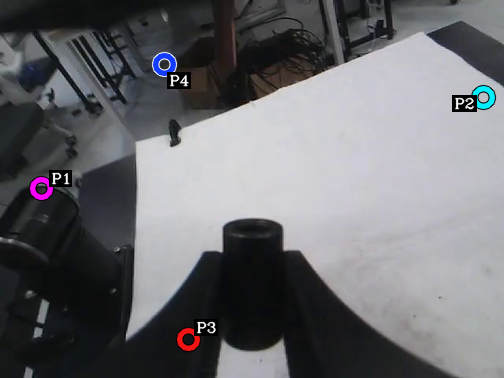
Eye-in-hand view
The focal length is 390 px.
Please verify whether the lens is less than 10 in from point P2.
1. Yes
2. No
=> 2
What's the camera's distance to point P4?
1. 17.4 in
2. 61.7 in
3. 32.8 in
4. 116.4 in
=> 4
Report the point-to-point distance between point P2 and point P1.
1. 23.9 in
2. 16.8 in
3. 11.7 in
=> 1
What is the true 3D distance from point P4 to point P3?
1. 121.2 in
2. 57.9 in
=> 1
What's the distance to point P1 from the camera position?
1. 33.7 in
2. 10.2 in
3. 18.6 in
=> 3
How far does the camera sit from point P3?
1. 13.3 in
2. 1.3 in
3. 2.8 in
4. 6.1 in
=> 3
